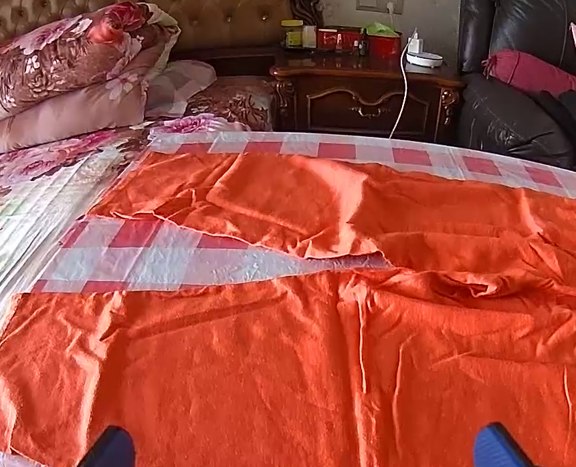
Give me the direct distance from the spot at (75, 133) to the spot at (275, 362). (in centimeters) 109.4
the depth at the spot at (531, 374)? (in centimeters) 28.7
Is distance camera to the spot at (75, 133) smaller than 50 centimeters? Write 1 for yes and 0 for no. 0
